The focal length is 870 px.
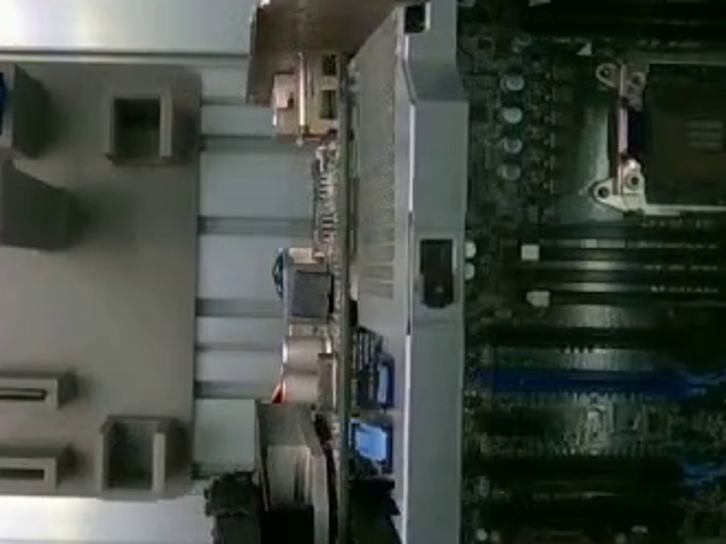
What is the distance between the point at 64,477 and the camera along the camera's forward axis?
1.258 feet

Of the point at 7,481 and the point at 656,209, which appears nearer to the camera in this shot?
the point at 7,481

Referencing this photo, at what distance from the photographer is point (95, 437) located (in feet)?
1.284

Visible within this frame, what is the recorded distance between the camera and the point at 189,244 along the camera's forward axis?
402 mm

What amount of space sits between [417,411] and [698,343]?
8.52 inches

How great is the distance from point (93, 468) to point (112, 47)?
0.199 metres

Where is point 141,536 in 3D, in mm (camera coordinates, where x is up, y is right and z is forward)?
(-126, -106, 402)

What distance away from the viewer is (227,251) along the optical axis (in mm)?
409

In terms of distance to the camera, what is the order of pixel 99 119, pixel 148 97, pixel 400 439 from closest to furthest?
pixel 400 439 → pixel 148 97 → pixel 99 119

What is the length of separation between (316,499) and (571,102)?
309 millimetres

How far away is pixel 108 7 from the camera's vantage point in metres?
0.400

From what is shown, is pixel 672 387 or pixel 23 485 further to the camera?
pixel 672 387

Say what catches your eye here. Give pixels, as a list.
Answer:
- gpu (310, 303)

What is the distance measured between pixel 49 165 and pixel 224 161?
0.273 ft

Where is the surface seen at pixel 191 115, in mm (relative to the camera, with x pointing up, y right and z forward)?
(74, -81, 401)

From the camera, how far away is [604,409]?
0.414 metres

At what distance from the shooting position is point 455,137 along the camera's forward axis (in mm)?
253

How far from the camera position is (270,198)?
410 millimetres
